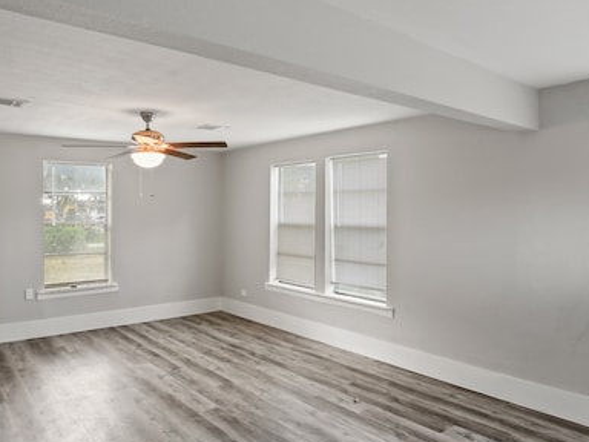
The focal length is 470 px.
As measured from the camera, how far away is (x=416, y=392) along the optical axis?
4.25 meters

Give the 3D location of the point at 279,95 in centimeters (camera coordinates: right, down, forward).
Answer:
(-13, -104, 383)

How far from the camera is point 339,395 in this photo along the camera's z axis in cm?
411

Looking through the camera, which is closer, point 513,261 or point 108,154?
point 513,261

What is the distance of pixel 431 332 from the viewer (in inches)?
184

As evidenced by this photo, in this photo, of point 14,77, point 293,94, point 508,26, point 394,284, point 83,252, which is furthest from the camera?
point 83,252

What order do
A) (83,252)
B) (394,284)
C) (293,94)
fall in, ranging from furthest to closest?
(83,252), (394,284), (293,94)

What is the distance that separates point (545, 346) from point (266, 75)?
3041 mm

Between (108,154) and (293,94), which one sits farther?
(108,154)

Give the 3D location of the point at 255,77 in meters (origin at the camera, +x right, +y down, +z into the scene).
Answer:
(-0.29, -1.02, 3.29)

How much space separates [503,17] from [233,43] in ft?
4.91

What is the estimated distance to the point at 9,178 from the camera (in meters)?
5.43

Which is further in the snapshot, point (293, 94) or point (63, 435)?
point (293, 94)

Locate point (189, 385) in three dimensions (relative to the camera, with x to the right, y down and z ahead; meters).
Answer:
(-0.97, 1.50, 4.21)

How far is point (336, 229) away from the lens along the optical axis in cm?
571

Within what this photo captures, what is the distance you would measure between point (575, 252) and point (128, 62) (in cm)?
352

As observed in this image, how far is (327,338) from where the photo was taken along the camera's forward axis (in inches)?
223

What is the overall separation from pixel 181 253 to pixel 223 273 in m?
0.81

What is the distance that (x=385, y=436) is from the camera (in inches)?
133

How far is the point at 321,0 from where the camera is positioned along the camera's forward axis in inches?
86.7

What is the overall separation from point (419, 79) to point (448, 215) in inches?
82.3

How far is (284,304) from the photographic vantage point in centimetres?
631

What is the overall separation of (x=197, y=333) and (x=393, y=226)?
2867 millimetres
